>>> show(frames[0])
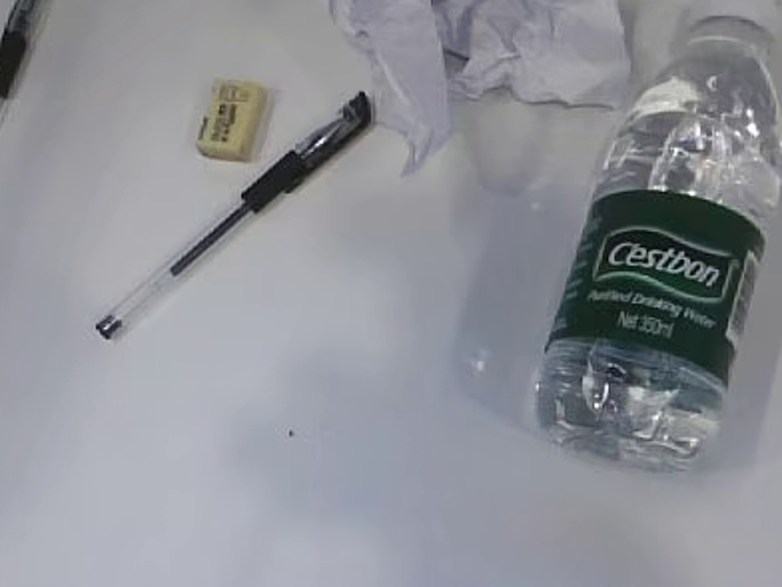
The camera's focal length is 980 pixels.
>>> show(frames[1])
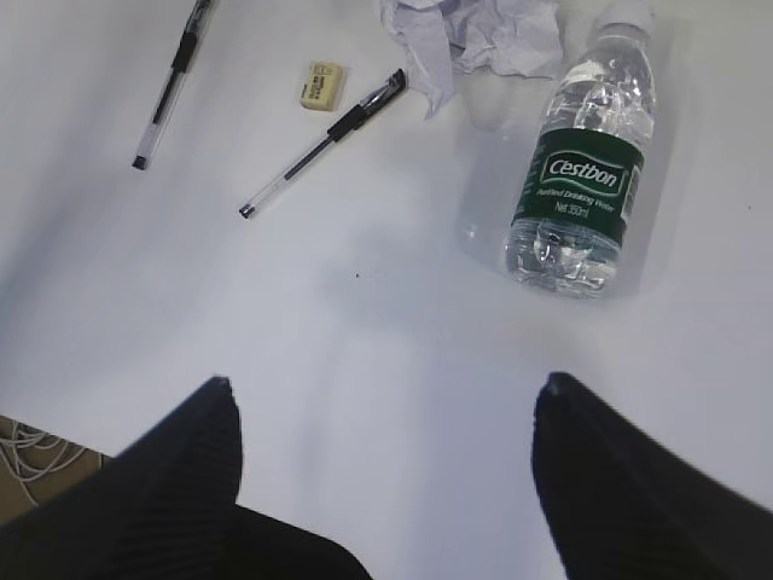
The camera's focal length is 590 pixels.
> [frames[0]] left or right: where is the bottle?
right
